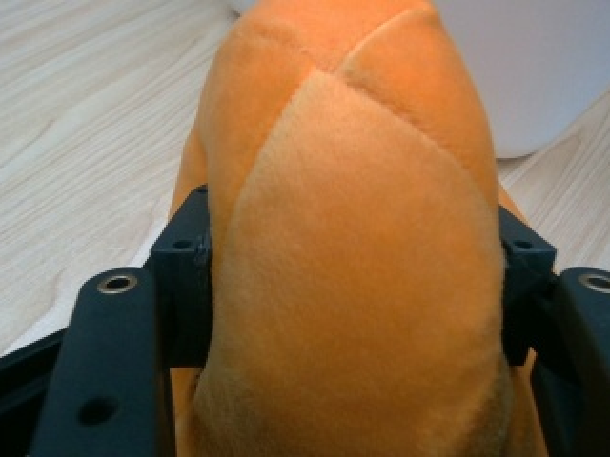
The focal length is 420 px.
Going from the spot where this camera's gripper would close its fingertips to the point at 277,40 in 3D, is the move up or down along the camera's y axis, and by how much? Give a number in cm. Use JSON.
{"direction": "up", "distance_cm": 3.1}

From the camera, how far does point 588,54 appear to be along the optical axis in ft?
0.593

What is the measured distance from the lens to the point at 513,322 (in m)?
0.084

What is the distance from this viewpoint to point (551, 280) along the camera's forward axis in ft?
0.268

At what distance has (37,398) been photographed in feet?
0.224

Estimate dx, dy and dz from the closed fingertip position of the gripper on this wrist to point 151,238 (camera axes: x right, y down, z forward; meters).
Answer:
(-0.078, 0.010, 0.088)

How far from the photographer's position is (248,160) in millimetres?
77

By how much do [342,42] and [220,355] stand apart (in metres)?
0.061

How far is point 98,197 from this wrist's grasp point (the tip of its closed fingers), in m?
0.152

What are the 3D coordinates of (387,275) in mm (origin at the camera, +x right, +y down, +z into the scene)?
(14, 8, 69)

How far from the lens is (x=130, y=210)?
0.205m

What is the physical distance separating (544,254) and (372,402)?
4.5 cm

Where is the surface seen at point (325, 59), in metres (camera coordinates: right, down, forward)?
(0.004, -0.030, 0.074)

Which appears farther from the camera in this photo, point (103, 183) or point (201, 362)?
point (103, 183)

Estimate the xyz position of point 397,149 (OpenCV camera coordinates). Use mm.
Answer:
(16, -14, 71)

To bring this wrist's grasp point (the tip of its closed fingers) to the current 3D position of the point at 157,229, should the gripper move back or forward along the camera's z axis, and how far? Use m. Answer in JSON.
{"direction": "forward", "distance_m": 0.091}

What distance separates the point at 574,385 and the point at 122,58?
0.978ft

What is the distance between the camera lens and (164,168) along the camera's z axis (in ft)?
0.720

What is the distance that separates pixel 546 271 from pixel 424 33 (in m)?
0.052

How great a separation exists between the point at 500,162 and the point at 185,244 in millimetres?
194

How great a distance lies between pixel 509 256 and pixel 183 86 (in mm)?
229

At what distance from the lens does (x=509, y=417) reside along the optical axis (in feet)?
0.262

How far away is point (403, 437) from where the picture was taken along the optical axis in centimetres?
7.1

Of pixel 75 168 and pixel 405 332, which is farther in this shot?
pixel 75 168

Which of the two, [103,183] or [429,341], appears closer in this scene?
[429,341]
